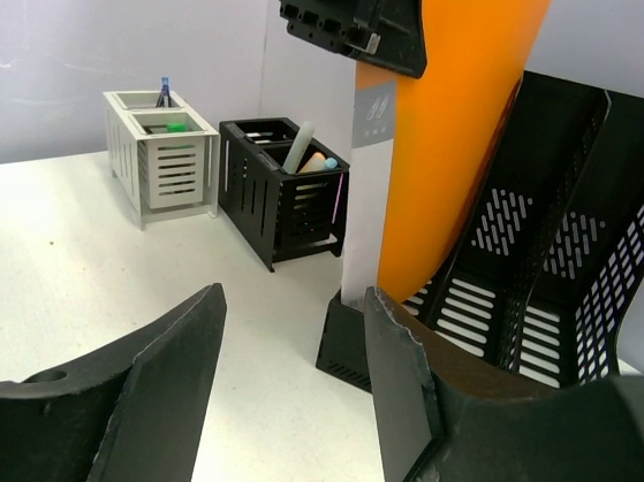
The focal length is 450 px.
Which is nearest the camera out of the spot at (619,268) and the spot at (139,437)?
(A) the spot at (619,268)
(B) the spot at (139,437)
(B) the spot at (139,437)
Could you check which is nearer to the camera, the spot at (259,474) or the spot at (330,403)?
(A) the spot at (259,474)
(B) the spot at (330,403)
(A) the spot at (259,474)
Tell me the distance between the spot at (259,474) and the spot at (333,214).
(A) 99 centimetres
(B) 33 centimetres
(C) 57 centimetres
(B) 33 centimetres
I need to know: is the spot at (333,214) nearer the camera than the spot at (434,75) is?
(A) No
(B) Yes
(A) No
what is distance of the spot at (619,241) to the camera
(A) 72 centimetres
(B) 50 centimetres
(B) 50 centimetres
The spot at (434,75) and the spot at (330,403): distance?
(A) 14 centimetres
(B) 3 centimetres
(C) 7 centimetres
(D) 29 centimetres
(D) 29 centimetres
